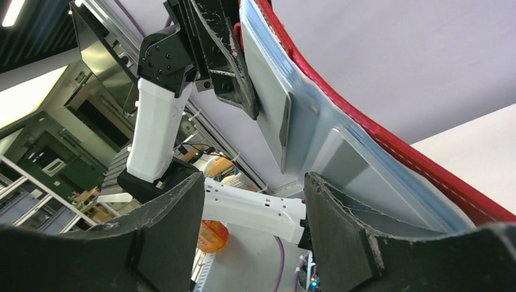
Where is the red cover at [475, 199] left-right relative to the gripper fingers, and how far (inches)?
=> right: 2.5 inches
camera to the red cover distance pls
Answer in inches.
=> about 2.9 inches
